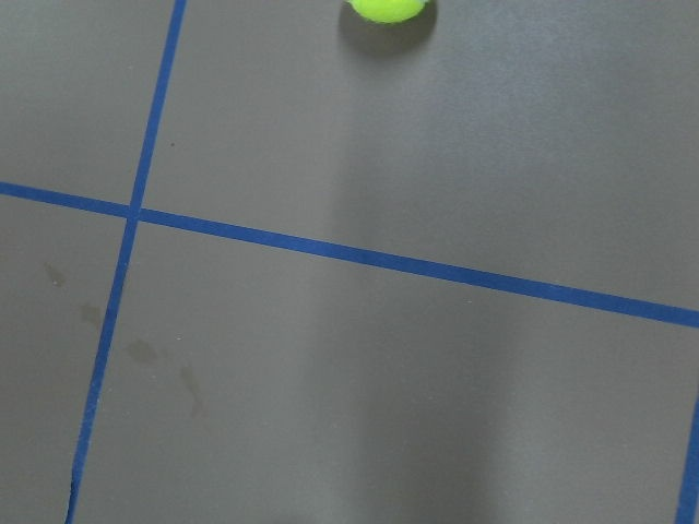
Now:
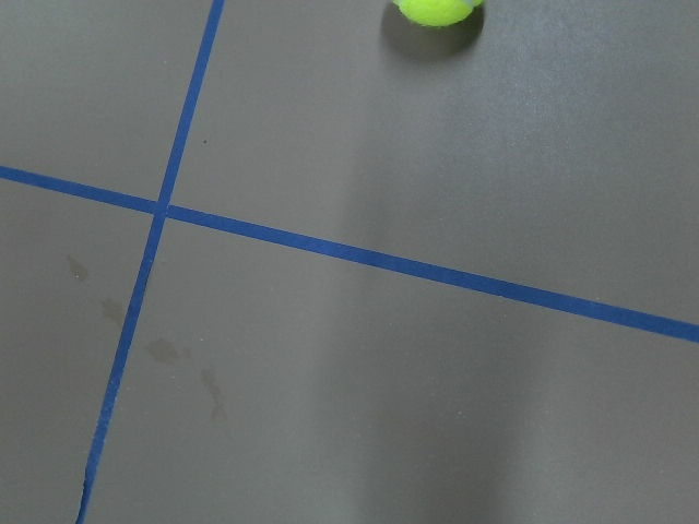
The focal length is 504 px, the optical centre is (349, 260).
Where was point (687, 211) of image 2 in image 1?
[638, 192]
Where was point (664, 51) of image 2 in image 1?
[611, 39]
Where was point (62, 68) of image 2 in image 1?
[30, 78]
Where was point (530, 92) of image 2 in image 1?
[484, 83]
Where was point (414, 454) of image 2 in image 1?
[388, 439]
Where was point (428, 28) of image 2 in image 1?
[382, 25]
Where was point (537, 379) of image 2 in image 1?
[502, 361]
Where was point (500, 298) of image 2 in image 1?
[464, 285]
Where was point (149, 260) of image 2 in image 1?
[124, 263]
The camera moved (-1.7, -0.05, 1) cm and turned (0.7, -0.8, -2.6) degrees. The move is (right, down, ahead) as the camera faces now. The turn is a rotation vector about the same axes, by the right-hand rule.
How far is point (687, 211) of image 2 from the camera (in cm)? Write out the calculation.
In image 1: (638, 192)
Lens distortion: small
With the camera's turn undone = (638, 192) rotated by (-0.7, 0.8, 2.6) degrees = (650, 211)
Parallax in x = 650 − 687 = -37 px
Pixels from centre = 650 − 349 = 301 px
Depth = (focal length × move right − pixels from centre × move ahead) ÷ parallax = (504 × (-1.7) − 301 × 1) ÷ (-37) = (-856.8 − 301) ÷ (-37) = -1157.8 ÷ (-37) = 31.3 cm
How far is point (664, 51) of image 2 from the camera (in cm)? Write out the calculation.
In image 1: (611, 39)
Lens distortion: small
With the camera's turn undone = (611, 39) rotated by (-0.7, 0.8, 2.6) degrees = (628, 57)
Parallax in x = 628 − 664 = -36 px
Pixels from centre = 628 − 349 = 279 px
Depth = (focal length × move right − pixels from centre × move ahead) ÷ parallax = (504 × (-1.7) − 279 × 1) ÷ (-36) = (-856.8 − 279) ÷ (-36) = -1135.8 ÷ (-36) = 31.5 cm
